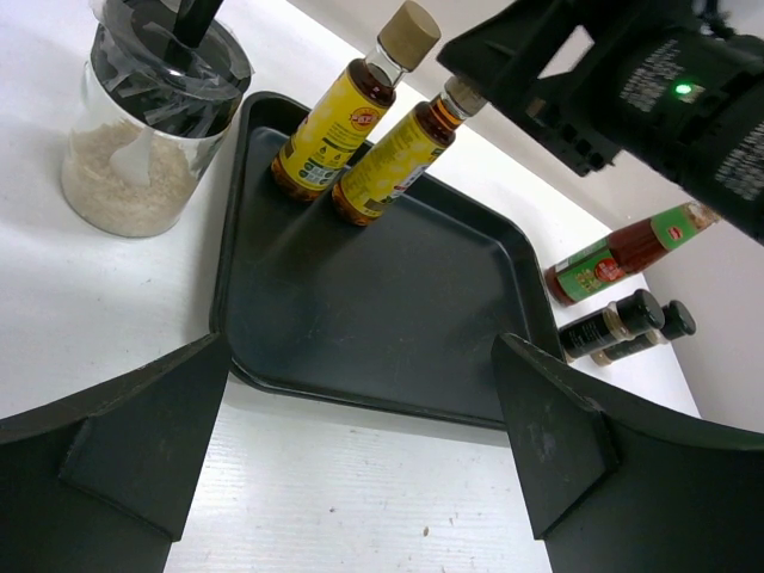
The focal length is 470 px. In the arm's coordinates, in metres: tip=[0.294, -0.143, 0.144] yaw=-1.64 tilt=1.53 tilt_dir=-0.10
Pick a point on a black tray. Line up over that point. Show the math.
Black tray: pixel (380, 316)
Spot straight below the gripper: (202, 449)
Error right in the image: about 0.109 m
Error up in the image: about 0.121 m
Image right, in the arm's axes = (cos(yaw), sin(yaw)) = (cos(-1.64), sin(-1.64)) = (-0.069, -0.998)
Image up, in the arm's axes = (-sin(yaw), cos(yaw)) = (0.998, -0.069)
Move = error right * image right + error up * image up = 0.109 * (-0.069, -0.998) + 0.121 * (0.998, -0.069) = (0.113, -0.117) m
Goal = tip + move = (0.294, -0.143) + (0.113, -0.117) = (0.407, -0.260) m
Distance to move = sqrt(0.113^2 + (-0.117)^2) = 0.163 m
Lined up to begin with (within 0.02 m)? 0.163 >= 0.02, so no
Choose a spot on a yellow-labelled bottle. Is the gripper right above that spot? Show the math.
Yellow-labelled bottle: pixel (306, 166)
Spot straight below the gripper: (202, 449)
Error right in the image: about 0.015 m
Error up in the image: about 0.189 m
Image right, in the arm's axes = (cos(yaw), sin(yaw)) = (cos(-1.64), sin(-1.64)) = (-0.069, -0.998)
Image up, in the arm's axes = (-sin(yaw), cos(yaw)) = (0.998, -0.069)
Move = error right * image right + error up * image up = 0.015 * (-0.069, -0.998) + 0.189 * (0.998, -0.069) = (0.188, -0.028) m
Goal = tip + move = (0.294, -0.143) + (0.188, -0.028) = (0.482, -0.171) m
Distance to move = sqrt(0.188^2 + (-0.028)^2) = 0.190 m
Lined up (within 0.02 m)? 0.190 >= 0.02, so no
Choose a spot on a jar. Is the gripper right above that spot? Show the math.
Jar: pixel (160, 98)
Spot straight below the gripper: (202, 449)
Error right in the image: about -0.081 m
Error up in the image: about 0.098 m
Image right, in the arm's axes = (cos(yaw), sin(yaw)) = (cos(-1.64), sin(-1.64)) = (-0.069, -0.998)
Image up, in the arm's axes = (-sin(yaw), cos(yaw)) = (0.998, -0.069)
Move = error right * image right + error up * image up = -0.081 * (-0.069, -0.998) + 0.098 * (0.998, -0.069) = (0.103, 0.074) m
Goal = tip + move = (0.294, -0.143) + (0.103, 0.074) = (0.397, -0.069) m
Distance to move = sqrt(0.103^2 + 0.074^2) = 0.127 m
Lined up (within 0.02 m)? 0.127 >= 0.02, so no
